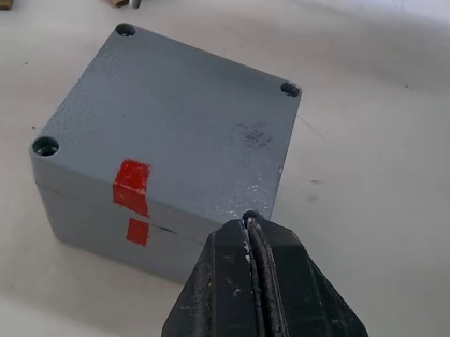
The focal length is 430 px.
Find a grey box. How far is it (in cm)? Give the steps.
Position in the image: (167, 140)
Opposite edges: (52, 117), (275, 197)
Span in the image = √((275 − 52)² + (197 − 117)²) = 237 px
Physical span ≈ 7.6 cm
Distance = focal length × physical span ÷ span in the image = 430 × 7.6 ÷ 237 = 13.8 cm
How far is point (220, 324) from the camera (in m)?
0.061
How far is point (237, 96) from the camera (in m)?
0.156
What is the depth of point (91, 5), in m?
0.256
